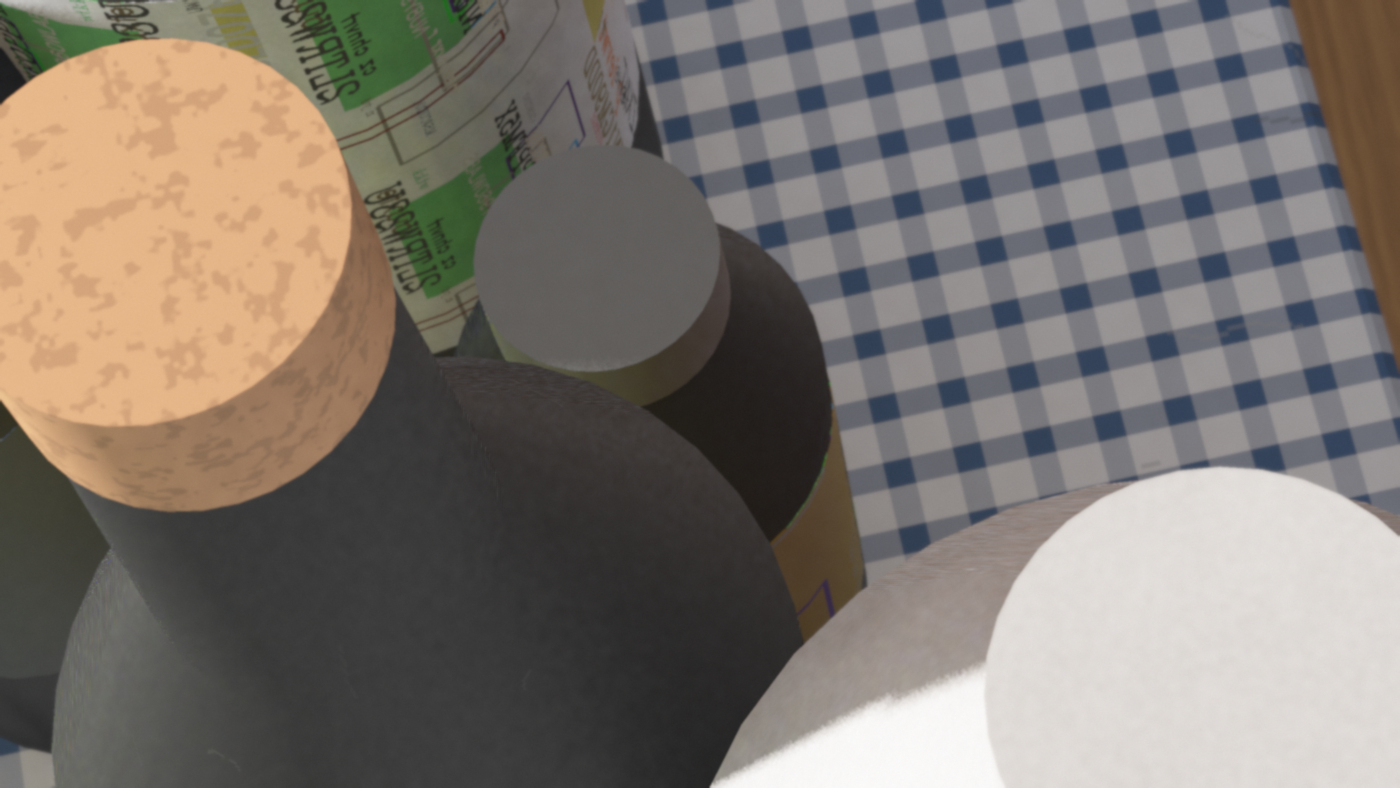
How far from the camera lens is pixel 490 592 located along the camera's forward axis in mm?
313

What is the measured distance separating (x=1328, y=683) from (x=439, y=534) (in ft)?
0.303

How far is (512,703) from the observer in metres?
0.319

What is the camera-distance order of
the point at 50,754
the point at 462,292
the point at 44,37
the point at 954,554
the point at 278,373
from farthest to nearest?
the point at 50,754, the point at 462,292, the point at 44,37, the point at 954,554, the point at 278,373

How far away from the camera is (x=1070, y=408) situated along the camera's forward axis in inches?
22.37

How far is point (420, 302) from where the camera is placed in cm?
52.3

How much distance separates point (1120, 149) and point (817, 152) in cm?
4.8

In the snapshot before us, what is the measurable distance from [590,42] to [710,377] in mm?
75

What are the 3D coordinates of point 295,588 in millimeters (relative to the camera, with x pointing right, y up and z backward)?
(-32, -15, -286)

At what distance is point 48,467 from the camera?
1.550 ft

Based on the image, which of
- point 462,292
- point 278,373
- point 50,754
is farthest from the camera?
point 50,754

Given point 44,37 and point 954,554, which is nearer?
point 954,554

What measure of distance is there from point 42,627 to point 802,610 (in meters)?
0.106

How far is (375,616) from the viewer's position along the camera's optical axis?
0.973 ft

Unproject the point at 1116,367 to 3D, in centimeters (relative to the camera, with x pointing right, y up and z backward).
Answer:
(6.5, 0.4, -57.0)

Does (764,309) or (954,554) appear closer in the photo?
(954,554)

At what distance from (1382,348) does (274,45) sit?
0.201 meters

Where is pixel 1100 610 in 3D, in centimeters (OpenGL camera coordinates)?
(2.5, -1.4, -23.0)

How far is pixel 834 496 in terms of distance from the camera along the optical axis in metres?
0.500

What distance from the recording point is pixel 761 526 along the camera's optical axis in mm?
475

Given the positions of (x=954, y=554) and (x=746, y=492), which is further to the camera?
(x=746, y=492)

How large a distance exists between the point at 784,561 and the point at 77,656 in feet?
0.506

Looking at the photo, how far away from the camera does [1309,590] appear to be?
229mm
